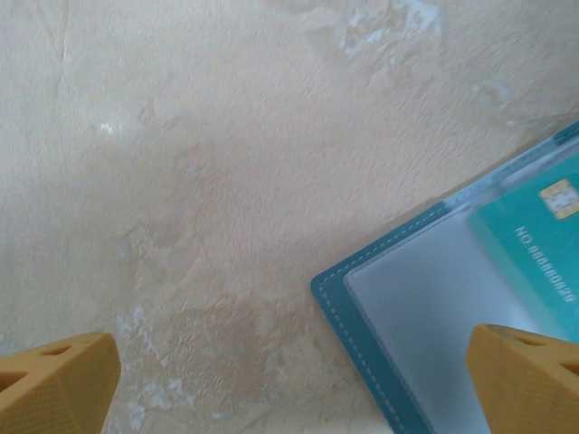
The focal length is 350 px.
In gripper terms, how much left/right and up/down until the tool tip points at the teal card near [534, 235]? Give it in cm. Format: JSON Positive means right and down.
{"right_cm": 8.1, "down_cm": -1.5}
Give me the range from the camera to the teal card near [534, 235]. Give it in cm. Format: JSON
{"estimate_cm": 11.5}
